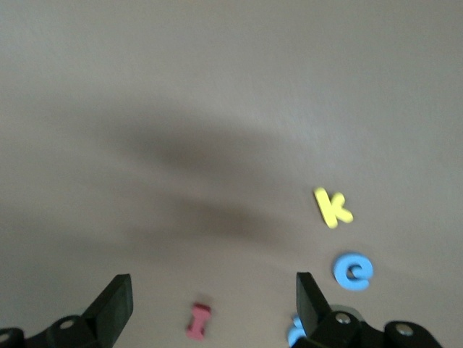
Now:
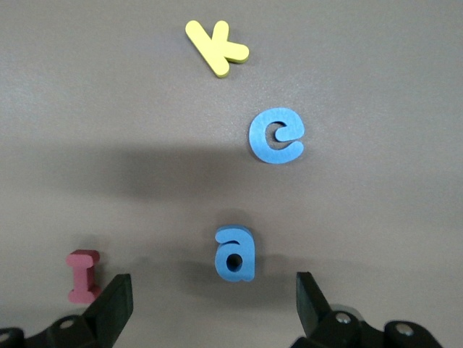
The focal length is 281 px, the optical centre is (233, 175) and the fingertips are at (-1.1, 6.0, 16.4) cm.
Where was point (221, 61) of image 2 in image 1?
[332, 218]
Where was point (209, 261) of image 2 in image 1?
[282, 331]
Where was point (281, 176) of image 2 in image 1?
[347, 295]
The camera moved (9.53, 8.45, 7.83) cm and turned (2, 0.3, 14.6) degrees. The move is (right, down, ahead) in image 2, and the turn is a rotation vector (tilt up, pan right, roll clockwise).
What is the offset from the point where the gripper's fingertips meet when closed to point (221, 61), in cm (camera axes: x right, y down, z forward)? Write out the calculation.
In image 1: (332, 218)
Lens distortion: small
Corrected for the turn = (332, 218) rotated by (-2, -0.3, -14.6) degrees = (340, 202)
Disparity in y = 202 − 61 = 141 px
Pixels from centre = 202 − 175 = 27 px
Depth = (focal length × move down − pixels from centre × move ahead) ÷ disparity = (281 × 8.45 − 27 × 7.83) ÷ 141 = (2374.45 − 211.41) ÷ 141 = 2163.04 ÷ 141 = 15.3 cm
Right of the camera = (x − centre x) × depth ÷ focal length = (221 − 233) × 15.3 ÷ 281 = -0.7 cm
Down from the camera = (y − centre y) × depth ÷ focal length = (61 − 175) × 15.3 ÷ 281 = -6.2 cm
Offset = (right, down, depth) − fingertips = (-0.7, -6.2, 15.3) − (-1.1, 6.0, 16.4) = (0.4, -12.2, -1.1) cm
Would closing now pinch that exact spot? no
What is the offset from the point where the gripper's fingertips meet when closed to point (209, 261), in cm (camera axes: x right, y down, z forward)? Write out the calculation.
In image 1: (282, 331)
Lens distortion: small
Corrected for the turn = (282, 331) rotated by (-2, -0.3, -14.6) degrees = (321, 326)
Disparity in x = 321 − 209 = 112 px
Pixels from centre = 321 − 233 = 88 px
Depth = (focal length × move right − pixels from centre × move ahead) ÷ disparity = (281 × 9.53 − 88 × 7.83) ÷ 112 = (2677.93 − 689.04) ÷ 112 = 1988.89 ÷ 112 = 17.8 cm
Right of the camera = (x − centre x) × depth ÷ focal length = (209 − 233) × 17.8 ÷ 281 = -1.5 cm
Down from the camera = (y − centre y) × depth ÷ focal length = (261 − 175) × 17.8 ÷ 281 = 5.4 cm
Offset = (right, down, depth) − fingertips = (-1.5, 5.4, 17.8) − (-1.1, 6.0, 16.4) = (-0.4, -0.6, 1.4) cm
Would closing now pinch that exact spot? maybe
